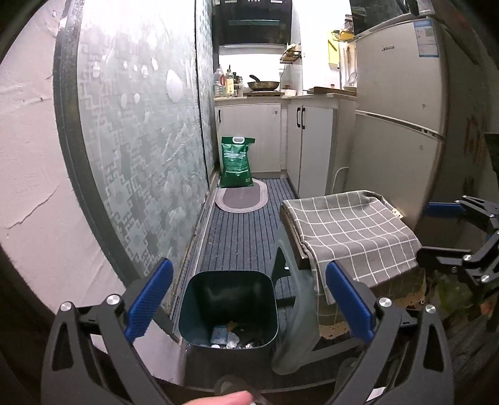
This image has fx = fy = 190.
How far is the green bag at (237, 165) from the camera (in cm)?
155.4
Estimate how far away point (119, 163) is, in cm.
33.5
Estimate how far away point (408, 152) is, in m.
0.336
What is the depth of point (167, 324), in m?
0.466
